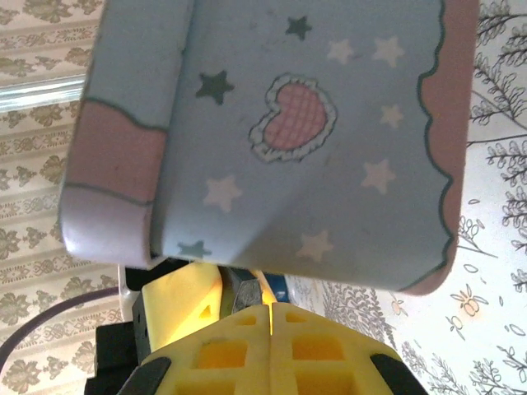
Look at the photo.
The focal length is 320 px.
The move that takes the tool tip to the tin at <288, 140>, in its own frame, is 3 millimeters right, 55 millimeters up and 7 millimeters back.
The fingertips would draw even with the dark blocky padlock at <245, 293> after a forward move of 23 millimeters.
